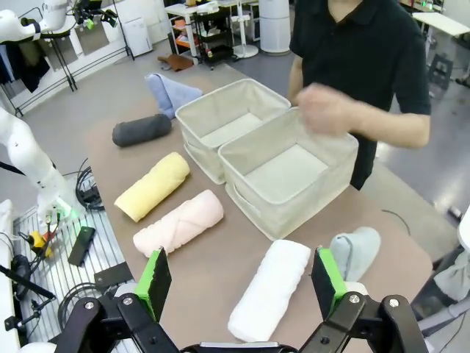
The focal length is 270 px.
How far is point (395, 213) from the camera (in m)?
1.585
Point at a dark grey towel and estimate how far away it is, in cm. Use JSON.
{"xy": [145, 129], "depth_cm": 85.2}
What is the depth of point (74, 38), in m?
3.064
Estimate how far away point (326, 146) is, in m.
0.683
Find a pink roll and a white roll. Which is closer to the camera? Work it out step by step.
Pink roll: pixel (200, 213), depth ≈ 60.2 cm
White roll: pixel (257, 315), depth ≈ 44.1 cm
Depths: 44.1 < 60.2
Closer to the camera: white roll
